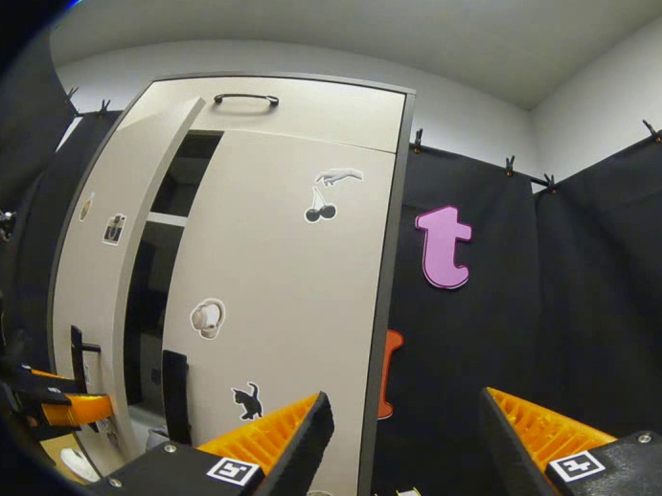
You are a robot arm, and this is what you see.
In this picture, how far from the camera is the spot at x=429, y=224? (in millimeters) About 813mm.
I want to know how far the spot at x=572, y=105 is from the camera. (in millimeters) That's 1154mm.
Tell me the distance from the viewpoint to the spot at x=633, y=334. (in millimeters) The spot at x=633, y=334 sits about 425mm away.
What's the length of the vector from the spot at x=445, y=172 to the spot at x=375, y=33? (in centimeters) Looks like 139.5cm.
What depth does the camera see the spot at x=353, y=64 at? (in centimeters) Somewhere near 168.9cm.
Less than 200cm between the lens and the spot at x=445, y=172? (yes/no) Yes.
